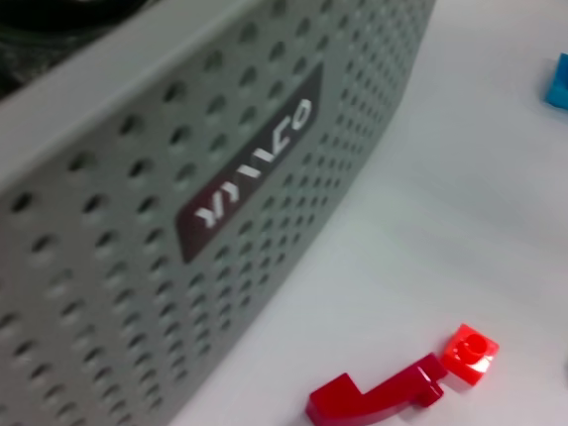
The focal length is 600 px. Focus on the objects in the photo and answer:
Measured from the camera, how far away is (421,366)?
0.694 ft

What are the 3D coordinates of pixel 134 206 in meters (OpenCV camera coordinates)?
(-0.027, -0.001, 0.108)

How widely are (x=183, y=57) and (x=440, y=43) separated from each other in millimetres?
291

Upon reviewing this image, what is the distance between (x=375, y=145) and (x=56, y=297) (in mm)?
190

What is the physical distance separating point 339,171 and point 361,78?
41 mm

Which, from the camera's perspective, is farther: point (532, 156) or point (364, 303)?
point (532, 156)

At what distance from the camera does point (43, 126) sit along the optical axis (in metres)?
0.073

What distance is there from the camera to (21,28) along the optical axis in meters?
0.187

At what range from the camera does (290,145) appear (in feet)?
0.523

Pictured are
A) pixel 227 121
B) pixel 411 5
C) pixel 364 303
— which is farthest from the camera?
pixel 364 303

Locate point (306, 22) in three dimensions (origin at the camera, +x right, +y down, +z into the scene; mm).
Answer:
(5, -41, 132)

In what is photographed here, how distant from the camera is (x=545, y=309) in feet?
0.804

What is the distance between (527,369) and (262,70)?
16.7cm

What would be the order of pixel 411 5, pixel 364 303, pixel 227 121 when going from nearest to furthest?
pixel 227 121
pixel 411 5
pixel 364 303

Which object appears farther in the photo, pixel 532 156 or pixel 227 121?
pixel 532 156

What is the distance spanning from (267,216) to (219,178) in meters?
0.041

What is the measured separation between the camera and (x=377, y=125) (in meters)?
0.249

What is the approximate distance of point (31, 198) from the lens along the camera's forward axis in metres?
0.086

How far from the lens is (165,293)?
0.138 m

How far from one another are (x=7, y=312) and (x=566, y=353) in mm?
210

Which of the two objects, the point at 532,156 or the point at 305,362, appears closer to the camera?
the point at 305,362

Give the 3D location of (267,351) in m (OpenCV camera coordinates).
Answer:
(-0.006, 0.052, 0.225)

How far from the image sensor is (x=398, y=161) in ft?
0.946
